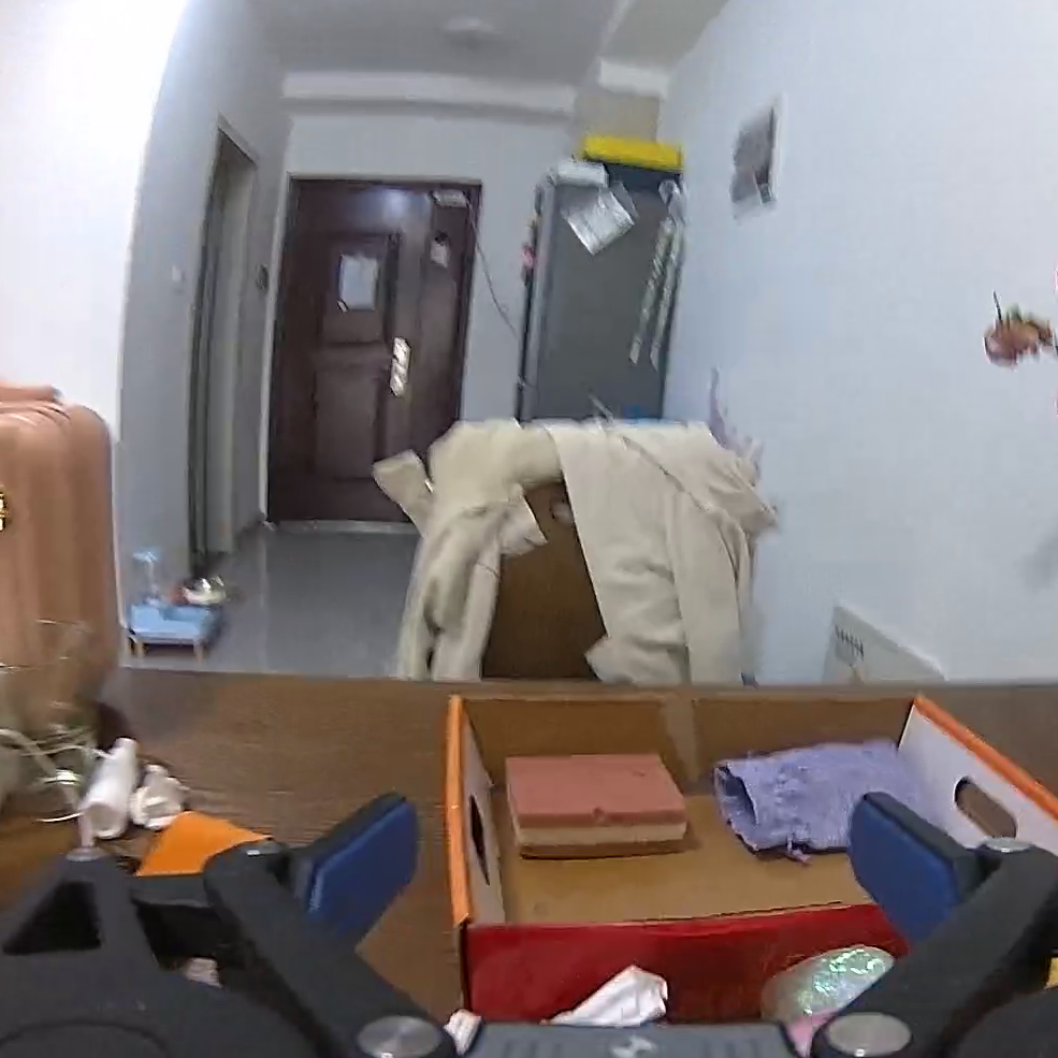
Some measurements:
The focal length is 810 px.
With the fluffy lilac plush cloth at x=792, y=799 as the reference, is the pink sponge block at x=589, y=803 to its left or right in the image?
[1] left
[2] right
1
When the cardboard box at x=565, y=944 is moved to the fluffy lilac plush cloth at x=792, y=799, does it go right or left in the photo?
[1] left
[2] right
2
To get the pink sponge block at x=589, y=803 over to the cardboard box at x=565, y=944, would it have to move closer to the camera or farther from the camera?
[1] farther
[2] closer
2
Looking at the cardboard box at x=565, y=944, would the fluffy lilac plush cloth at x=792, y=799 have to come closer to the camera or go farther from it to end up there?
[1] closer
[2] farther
1
